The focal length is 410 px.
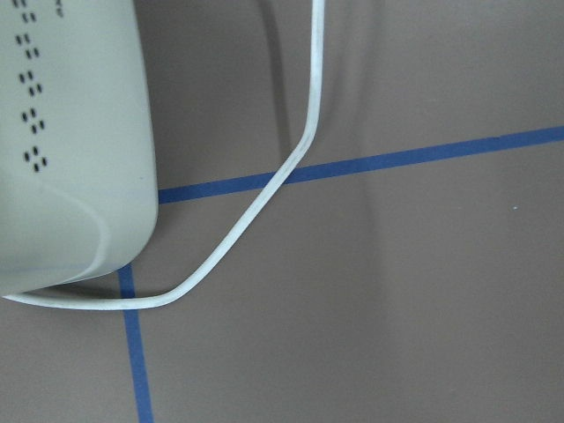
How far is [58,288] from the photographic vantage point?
282 millimetres

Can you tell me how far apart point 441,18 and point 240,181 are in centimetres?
18.0

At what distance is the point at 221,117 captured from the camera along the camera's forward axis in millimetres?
283

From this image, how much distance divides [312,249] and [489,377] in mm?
147

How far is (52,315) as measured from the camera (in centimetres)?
28.1

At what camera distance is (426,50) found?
28.3 cm

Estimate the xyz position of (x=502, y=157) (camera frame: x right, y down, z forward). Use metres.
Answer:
(0.152, -0.038, 0.280)

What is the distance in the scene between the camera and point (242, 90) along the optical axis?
0.28 metres

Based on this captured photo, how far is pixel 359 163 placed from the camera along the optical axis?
0.28 m

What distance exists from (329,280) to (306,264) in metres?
0.02

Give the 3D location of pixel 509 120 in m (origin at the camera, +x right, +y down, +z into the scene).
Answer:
(0.157, -0.064, 0.281)

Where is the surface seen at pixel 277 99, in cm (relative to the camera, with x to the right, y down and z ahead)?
(-0.3, -7.9, 28.3)

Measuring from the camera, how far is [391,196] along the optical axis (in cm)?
28.0

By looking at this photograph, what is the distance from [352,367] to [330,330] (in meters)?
0.03

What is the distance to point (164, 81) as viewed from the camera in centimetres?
28.5

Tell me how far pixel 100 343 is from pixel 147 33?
0.22 meters

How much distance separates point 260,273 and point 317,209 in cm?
5.9

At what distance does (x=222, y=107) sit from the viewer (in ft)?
0.93
